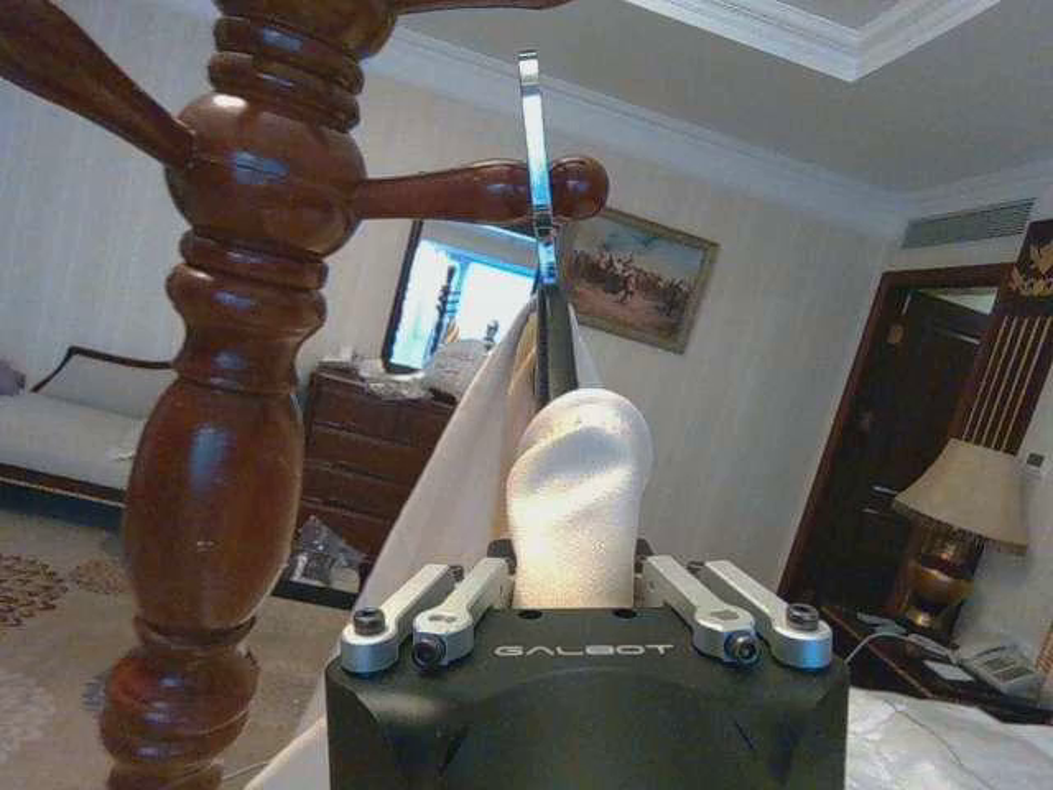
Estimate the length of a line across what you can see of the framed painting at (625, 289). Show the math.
True size ≈ 59.8 cm
Endpoints: (612, 331), (647, 222)
Apparent size = √((647 - 612)² + (331 - 222)²) = 114 px
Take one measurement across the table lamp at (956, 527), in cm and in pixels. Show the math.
True size ≈ 59.0 cm
Endpoints: (910, 584), (1014, 457)
Apparent size = √((1014 - 910)² + (584 - 457)²) = 164 px
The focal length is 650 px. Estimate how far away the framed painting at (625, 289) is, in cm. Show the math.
Depth = focal length · true size / apparent size = 650 · 59.8 / 114 = 341.0 cm
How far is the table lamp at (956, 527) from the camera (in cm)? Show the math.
Depth = focal length · true size / apparent size = 650 · 59.0 / 164 = 233.8 cm
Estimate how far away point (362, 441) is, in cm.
287.8
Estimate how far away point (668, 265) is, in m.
3.436
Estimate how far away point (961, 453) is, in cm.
235.6
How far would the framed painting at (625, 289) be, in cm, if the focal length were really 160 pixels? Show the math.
Depth = focal length · true size / apparent size = 160 · 59.8 / 114 = 83.9 cm
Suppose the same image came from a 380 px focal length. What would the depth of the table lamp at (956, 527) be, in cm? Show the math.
Depth = focal length · true size / apparent size = 380 · 59.0 / 164 = 136.7 cm
